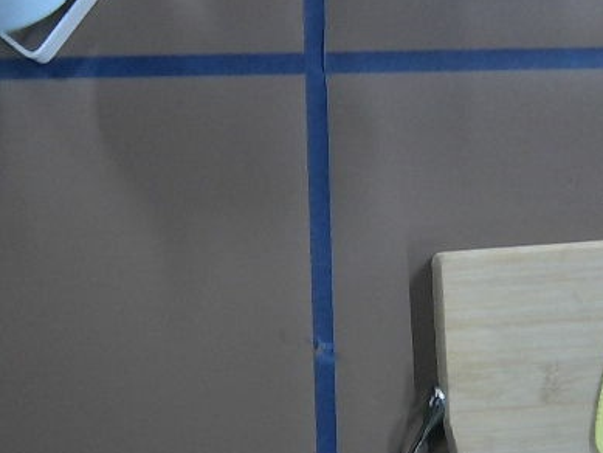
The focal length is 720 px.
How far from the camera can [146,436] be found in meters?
0.335

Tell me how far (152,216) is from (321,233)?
7.9 cm

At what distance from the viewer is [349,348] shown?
0.338m

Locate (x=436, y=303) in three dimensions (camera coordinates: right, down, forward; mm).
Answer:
(62, 35, 328)

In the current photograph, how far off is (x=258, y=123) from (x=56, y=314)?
0.421 ft

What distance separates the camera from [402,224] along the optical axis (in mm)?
339

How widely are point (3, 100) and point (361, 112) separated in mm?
163

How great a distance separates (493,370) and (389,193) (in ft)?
0.311

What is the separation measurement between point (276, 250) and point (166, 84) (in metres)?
0.091

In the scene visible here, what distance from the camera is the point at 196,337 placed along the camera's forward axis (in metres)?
0.336

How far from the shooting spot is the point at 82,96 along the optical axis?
337 millimetres

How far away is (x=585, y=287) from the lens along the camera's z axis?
324 mm

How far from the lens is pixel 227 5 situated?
0.338 m

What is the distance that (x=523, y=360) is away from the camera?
32.4 centimetres

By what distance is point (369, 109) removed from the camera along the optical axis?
0.339m

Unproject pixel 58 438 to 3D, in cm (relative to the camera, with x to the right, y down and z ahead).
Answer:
(-11.4, 9.9, 33.3)

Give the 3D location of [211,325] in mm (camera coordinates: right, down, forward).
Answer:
(-42, 46, 336)

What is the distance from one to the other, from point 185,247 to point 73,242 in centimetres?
5.1
